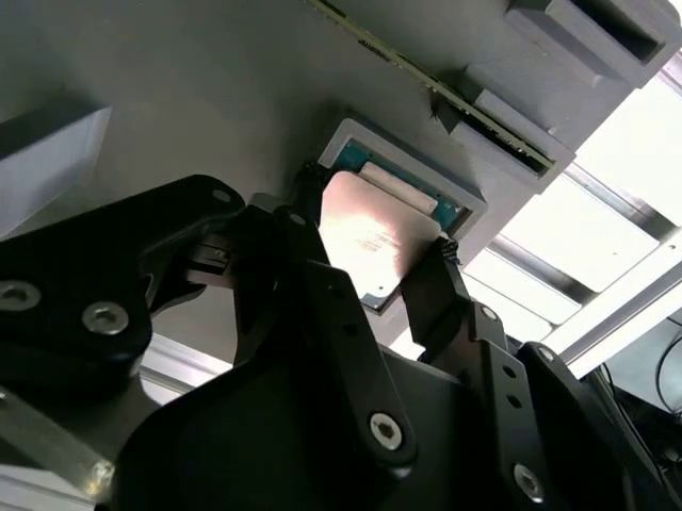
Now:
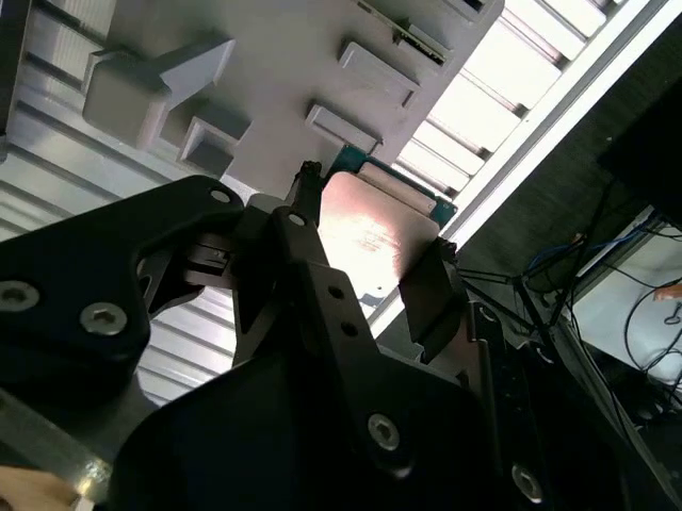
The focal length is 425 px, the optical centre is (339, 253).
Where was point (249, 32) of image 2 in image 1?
[137, 97]
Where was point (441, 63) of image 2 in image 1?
[542, 170]
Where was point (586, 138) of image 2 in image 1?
hidden
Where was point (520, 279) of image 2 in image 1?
hidden
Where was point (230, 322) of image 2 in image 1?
hidden
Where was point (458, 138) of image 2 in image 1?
[540, 272]
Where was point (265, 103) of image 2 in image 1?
hidden
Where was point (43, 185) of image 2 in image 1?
out of view
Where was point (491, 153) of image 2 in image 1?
[595, 294]
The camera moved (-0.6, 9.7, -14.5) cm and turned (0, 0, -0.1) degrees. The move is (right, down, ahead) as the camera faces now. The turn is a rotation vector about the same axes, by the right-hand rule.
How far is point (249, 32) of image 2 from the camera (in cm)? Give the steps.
In image 1: (137, 97)
Lens distortion: small
With the camera's turn undone = (137, 97) rotated by (0, 0, 0.1) degrees = (137, 97)
Shift in x = 137 - 249 = -112 px
Pixels from centre = 137 - 339 = -202 px
Depth = (focal length · move right - pixels from centre · move ahead) / shift = (425 · (-0.6) - (-202) · (-14.5)) / (-112) = (-255 - 2929) / (-112) = -3184 / (-112) = 28.4 cm
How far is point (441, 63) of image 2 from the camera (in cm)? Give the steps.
In image 1: (542, 170)
Lens distortion: small
With the camera's turn undone = (542, 170) rotated by (0, 0, 0.1) degrees = (542, 170)
Shift in y = 170 - 63 = 107 px
Pixels from centre = 170 - 253 = -83 px
Depth = (focal length · move down - pixels from centre · move ahead) / shift = (425 · 9.7 - (-83) · (-14.5)) / 107 = (4122.5 - 1203.5) / 107 = 2919 / 107 = 27.3 cm
